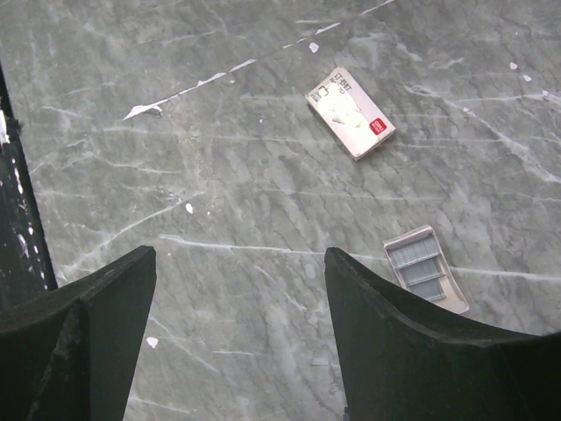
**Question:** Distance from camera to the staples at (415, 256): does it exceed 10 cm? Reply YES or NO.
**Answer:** YES

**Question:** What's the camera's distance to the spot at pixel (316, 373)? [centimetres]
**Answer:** approximately 26.0 cm

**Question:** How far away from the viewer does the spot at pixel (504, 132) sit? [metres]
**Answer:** approximately 0.238 m

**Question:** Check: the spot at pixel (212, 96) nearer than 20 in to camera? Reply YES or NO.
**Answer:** YES

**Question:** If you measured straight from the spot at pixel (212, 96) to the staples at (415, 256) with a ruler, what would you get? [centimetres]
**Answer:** approximately 17.7 cm

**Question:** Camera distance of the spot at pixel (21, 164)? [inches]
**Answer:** approximately 12.1 in

